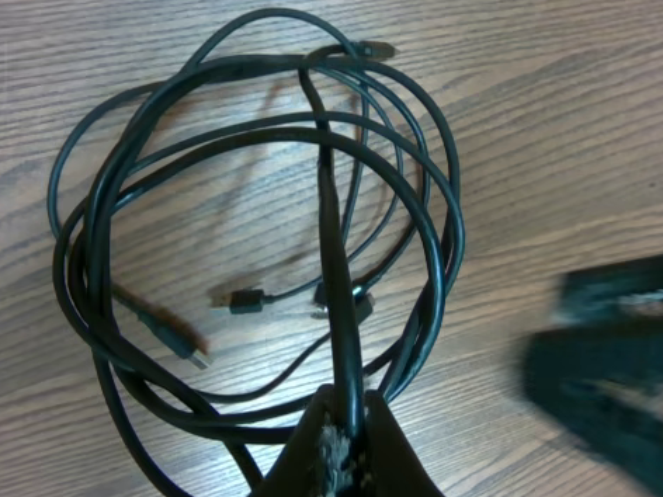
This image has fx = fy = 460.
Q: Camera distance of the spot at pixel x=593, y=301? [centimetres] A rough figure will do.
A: 16 centimetres
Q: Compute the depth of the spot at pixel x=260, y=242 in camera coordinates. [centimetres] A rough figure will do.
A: 28 centimetres
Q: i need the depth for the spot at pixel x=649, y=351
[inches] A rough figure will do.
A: 3 inches
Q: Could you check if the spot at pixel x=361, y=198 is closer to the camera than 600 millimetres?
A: yes
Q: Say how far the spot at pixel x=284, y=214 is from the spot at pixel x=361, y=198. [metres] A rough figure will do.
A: 0.05 metres
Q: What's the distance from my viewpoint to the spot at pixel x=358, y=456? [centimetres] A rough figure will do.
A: 8 centimetres
